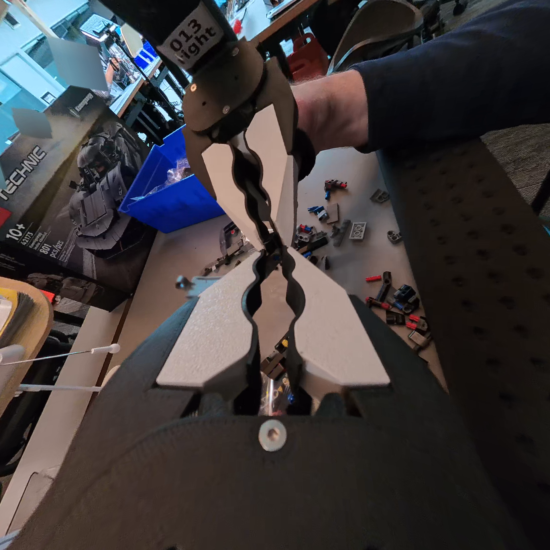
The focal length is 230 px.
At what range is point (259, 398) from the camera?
23.3 centimetres

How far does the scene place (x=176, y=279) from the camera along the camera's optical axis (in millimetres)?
431

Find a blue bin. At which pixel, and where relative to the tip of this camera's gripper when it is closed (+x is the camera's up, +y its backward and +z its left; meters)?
(175,196), offset (0.125, -0.263, 0.178)

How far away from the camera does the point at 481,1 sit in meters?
1.423

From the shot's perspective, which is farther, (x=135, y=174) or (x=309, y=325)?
(x=135, y=174)

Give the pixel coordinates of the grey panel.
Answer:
(196, 286)

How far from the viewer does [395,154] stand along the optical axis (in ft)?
0.919

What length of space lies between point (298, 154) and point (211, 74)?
0.309ft

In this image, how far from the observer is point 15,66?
14.015 feet

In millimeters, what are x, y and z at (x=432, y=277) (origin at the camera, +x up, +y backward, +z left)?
(-2, -205, -140)

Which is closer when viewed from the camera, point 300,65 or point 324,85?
point 324,85

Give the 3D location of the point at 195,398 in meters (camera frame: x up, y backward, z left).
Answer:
(-0.032, -0.060, 0.021)

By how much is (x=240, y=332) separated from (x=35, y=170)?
0.531 metres

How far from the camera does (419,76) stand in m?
0.212

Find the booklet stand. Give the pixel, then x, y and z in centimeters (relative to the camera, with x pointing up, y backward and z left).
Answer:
(21, 315), at (-4.0, -23.0, 25.3)

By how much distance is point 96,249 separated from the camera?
44.5 cm

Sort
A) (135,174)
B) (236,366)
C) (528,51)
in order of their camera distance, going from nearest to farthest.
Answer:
(236,366) < (528,51) < (135,174)

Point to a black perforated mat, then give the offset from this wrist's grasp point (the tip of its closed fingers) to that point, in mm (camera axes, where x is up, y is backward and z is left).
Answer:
(476, 267), offset (-10, -40, -167)

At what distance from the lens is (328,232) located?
1.024ft

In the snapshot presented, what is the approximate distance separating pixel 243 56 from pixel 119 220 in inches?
17.95

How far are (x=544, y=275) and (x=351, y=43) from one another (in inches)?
15.69
